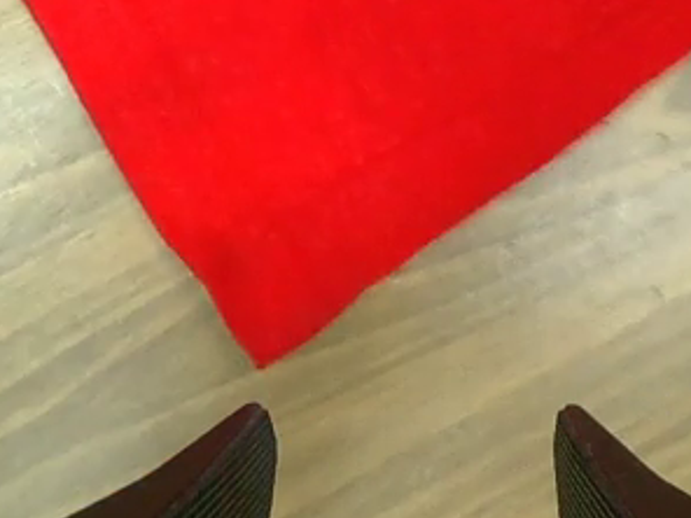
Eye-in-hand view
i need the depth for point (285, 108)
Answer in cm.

It's 19.8 cm away.

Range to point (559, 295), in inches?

Roughly 8.3 in.

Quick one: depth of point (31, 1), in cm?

19.1 cm, roughly.

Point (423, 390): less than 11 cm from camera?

Nope.

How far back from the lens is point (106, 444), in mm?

Estimated at 210 mm.

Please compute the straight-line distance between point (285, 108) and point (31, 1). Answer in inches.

2.1 in

